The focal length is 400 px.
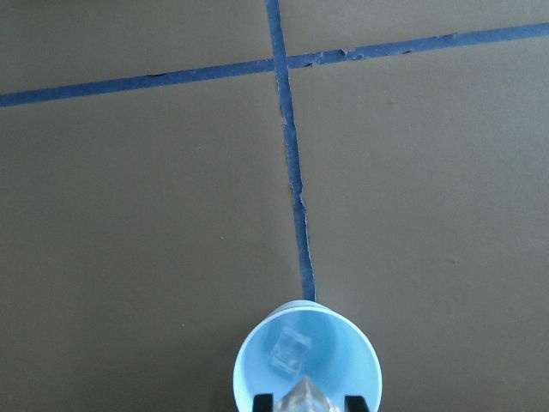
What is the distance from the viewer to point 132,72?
30.7 centimetres

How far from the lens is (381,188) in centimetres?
29.6

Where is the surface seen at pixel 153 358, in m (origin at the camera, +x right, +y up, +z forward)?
(-0.090, -0.113, 0.291)

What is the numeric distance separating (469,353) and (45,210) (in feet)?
1.087

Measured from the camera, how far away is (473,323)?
0.288 m

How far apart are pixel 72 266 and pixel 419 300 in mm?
259

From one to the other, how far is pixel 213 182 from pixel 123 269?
9.3cm

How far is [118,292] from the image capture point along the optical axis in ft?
0.969

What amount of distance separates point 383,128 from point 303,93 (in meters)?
0.066

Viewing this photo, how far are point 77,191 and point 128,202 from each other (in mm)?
40

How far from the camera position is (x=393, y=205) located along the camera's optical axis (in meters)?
0.295

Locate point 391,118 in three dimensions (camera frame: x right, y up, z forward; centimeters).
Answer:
(8.8, 6.5, 30.0)

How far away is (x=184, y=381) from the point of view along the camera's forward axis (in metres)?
0.290

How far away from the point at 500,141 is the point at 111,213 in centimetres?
29.7

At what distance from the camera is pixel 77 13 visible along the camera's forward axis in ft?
1.020

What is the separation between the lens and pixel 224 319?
29.2 cm

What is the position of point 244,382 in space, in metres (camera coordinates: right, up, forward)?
(-0.018, -0.101, 0.225)

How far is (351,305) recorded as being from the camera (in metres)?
0.291
